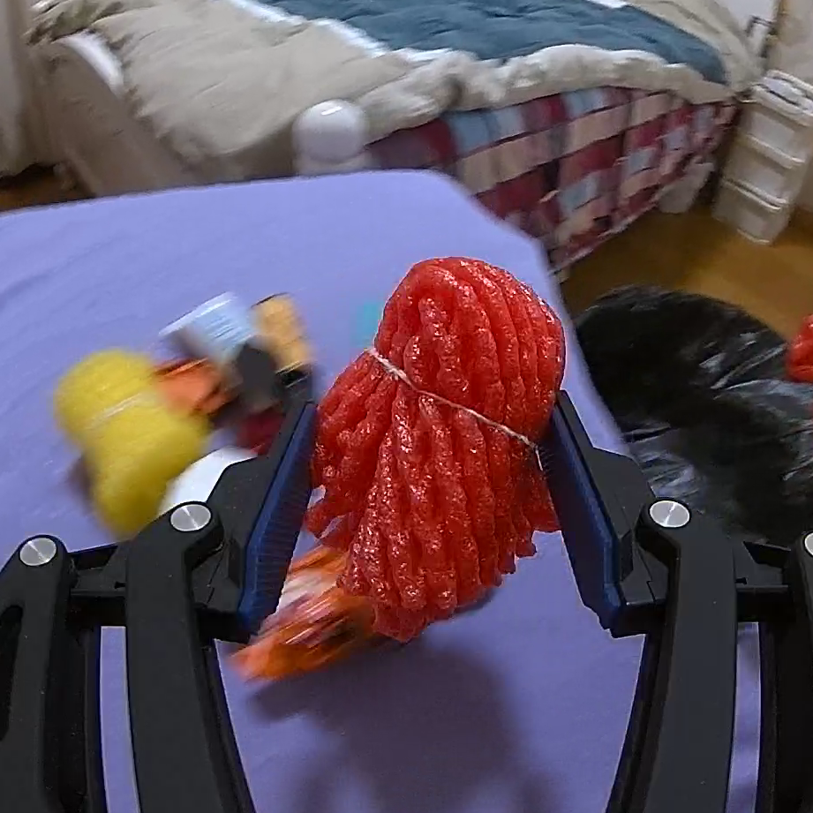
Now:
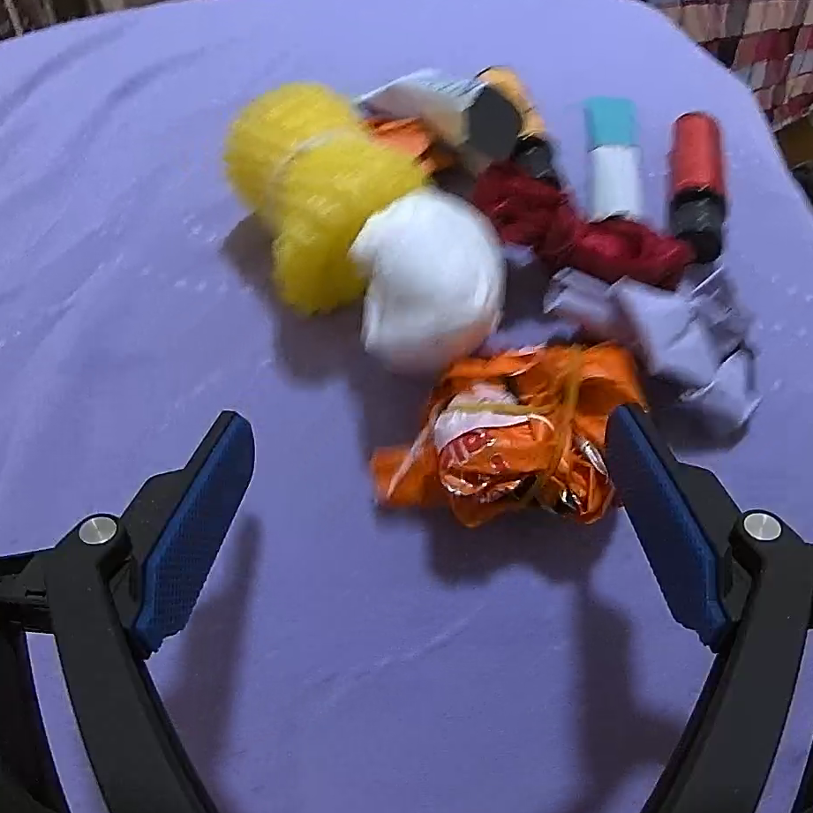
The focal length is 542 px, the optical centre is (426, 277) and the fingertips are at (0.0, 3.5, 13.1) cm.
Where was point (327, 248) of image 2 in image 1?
[135, 497]
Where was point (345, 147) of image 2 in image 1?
[137, 417]
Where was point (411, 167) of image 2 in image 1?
[191, 422]
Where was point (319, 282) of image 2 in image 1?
[136, 520]
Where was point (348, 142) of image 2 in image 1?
[138, 411]
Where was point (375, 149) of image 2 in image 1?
[159, 416]
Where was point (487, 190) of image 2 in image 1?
[254, 430]
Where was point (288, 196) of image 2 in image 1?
[102, 453]
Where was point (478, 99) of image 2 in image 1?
[242, 350]
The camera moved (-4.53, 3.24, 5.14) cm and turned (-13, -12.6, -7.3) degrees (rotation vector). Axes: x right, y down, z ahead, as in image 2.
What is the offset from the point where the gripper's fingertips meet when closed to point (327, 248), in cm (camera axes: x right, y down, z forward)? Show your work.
Same point in image 1: (135, 497)
Lens distortion: too large to triangulate
Depth ≈ 14.1 cm
Right of the camera = (x - centre x) * depth / focal length = (327 - 426) * 14.1 / 542 = -2.6 cm
Down from the camera = (y - centre y) * depth / focal length = (248 - 277) * 14.1 / 542 = -0.8 cm
Offset = (right, down, depth) - fingertips = (-2.6, -0.8, 14.1) - (0.0, 3.5, 13.1) = (-2.6, -4.3, 1.0) cm
Is that point where the fingertips would close? no
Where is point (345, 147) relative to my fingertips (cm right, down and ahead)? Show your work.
Same point in image 1: (137, 417)
Lens distortion: too large to triangulate
Depth ≈ 14.9 cm
Right of the camera = (x - centre x) * depth / focal length = (345 - 426) * 14.9 / 542 = -2.2 cm
Down from the camera = (y - centre y) * depth / focal length = (147 - 277) * 14.9 / 542 = -3.6 cm
Offset = (right, down, depth) - fingertips = (-2.2, -3.6, 14.9) - (0.0, 3.5, 13.1) = (-2.2, -7.1, 1.8) cm
Is that point where the fingertips would close? no
